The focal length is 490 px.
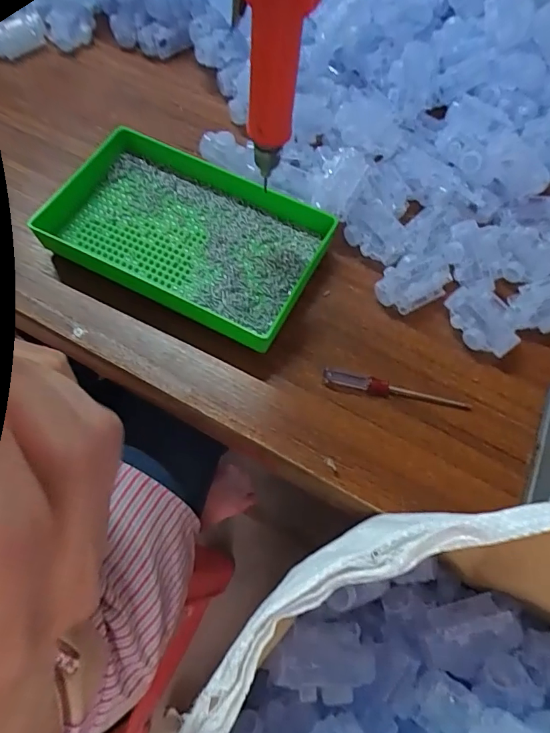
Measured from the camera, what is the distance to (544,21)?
501 millimetres

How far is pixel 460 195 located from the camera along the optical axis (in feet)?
1.605

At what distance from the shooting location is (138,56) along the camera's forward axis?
56.6 cm

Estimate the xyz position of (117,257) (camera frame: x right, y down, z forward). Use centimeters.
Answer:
(-14.4, -10.0, 44.8)

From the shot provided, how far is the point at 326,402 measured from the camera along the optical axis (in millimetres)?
416

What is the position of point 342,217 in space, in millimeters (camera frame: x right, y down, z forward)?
(64, -142, 465)

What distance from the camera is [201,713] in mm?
232

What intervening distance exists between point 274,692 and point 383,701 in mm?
76

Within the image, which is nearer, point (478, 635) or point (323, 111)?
point (478, 635)

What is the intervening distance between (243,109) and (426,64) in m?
0.195

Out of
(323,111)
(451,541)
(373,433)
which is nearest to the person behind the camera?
(451,541)

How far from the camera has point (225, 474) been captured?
87.2 cm

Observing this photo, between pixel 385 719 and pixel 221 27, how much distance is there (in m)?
0.636

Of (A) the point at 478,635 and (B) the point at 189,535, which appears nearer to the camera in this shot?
(A) the point at 478,635

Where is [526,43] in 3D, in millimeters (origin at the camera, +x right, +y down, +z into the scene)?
(251, -321, 485)

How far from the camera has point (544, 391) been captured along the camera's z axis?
16.77 inches

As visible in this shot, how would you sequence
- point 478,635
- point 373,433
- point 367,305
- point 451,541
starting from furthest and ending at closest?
point 367,305, point 373,433, point 478,635, point 451,541

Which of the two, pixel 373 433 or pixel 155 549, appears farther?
pixel 155 549

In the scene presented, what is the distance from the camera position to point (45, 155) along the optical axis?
510 mm

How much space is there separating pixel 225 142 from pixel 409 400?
0.299m

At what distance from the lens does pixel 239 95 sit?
507 mm

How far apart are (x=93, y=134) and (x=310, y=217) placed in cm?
26.2

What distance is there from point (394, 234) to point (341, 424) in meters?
0.189
